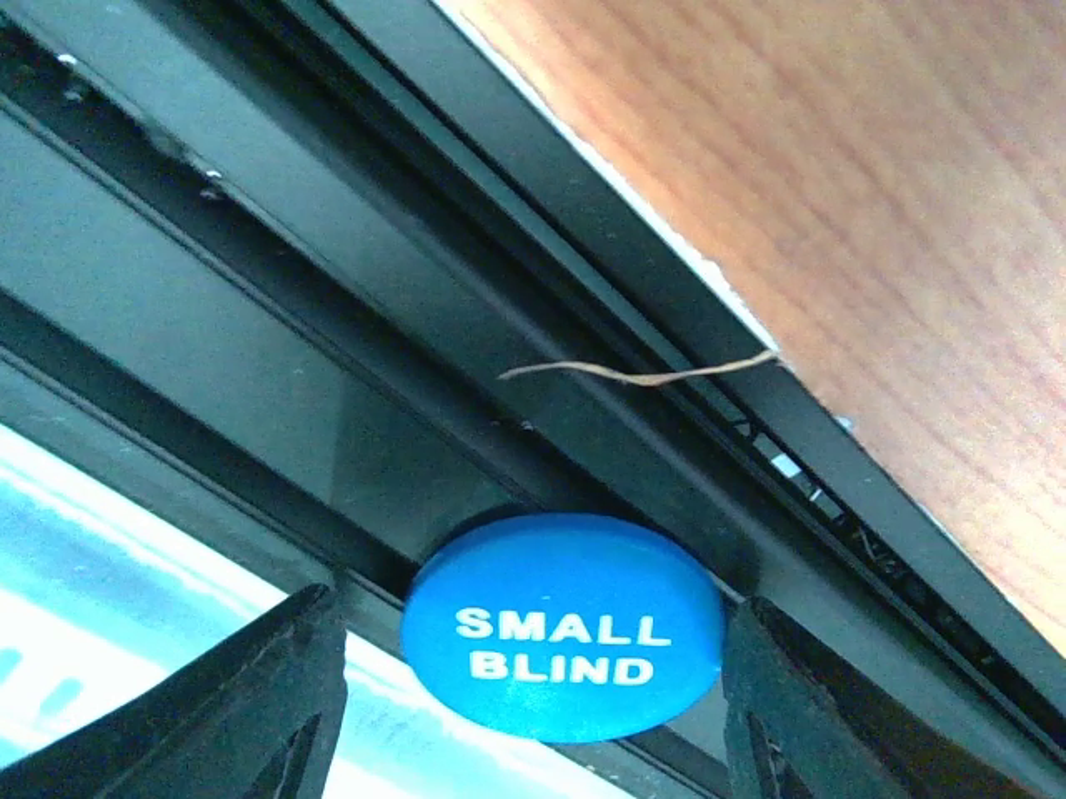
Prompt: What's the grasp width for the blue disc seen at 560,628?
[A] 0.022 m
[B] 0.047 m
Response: B

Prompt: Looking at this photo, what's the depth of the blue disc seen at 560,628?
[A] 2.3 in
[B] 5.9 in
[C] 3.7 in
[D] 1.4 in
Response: C

